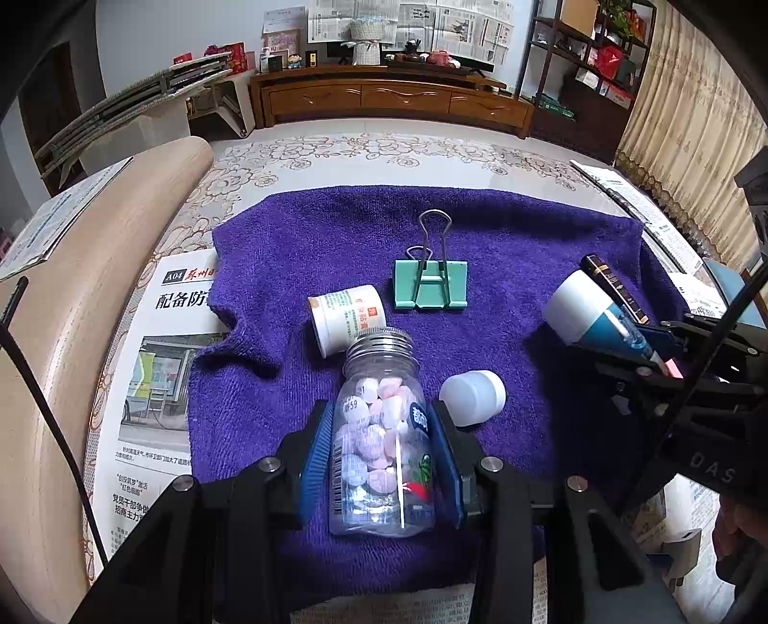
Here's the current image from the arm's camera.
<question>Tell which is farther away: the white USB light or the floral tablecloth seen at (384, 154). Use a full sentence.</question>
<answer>Of the two, the white USB light and the floral tablecloth, the farther is the floral tablecloth.</answer>
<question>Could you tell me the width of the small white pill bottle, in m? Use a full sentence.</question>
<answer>The estimated width of the small white pill bottle is 0.031 meters.</answer>
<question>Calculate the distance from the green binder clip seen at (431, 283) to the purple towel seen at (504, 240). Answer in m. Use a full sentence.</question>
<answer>The estimated distance from the purple towel to the green binder clip is 0.092 meters.</answer>
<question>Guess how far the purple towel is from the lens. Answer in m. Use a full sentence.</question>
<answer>The distance between the lens and the purple towel is 0.203 meters.</answer>
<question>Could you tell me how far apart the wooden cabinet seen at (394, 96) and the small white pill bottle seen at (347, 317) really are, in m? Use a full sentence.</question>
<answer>distance from the wooden cabinet to the small white pill bottle is roughly 1.900 meters</answer>
